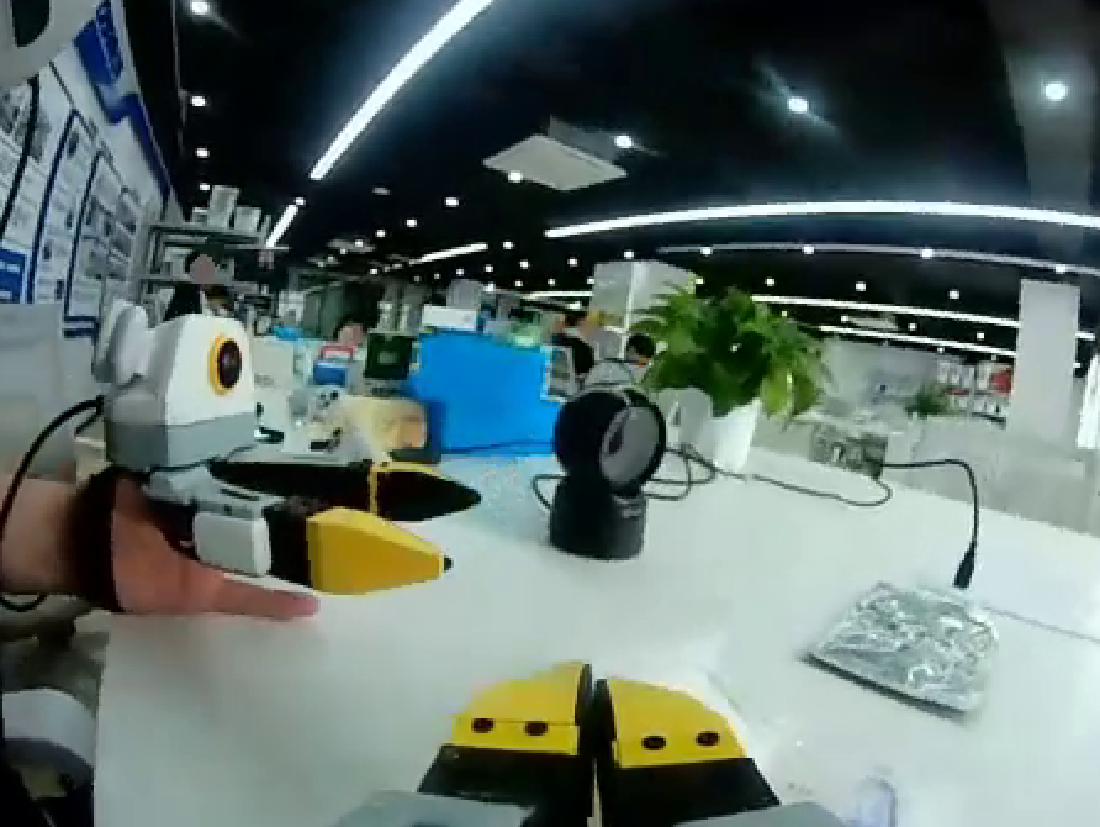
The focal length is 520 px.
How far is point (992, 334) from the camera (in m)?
4.554
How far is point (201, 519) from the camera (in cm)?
14.4
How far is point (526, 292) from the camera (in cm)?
567.0
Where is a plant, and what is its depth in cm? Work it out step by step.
Location: (728, 346)
Edge pixels: (730, 290), (730, 411)
Span in pixels = 411 − 290 = 121 px
Actual span ≈ 20.8 cm
Depth = focal length × actual span ÷ span in pixels = 520 × 20.8 ÷ 121 = 89.4 cm
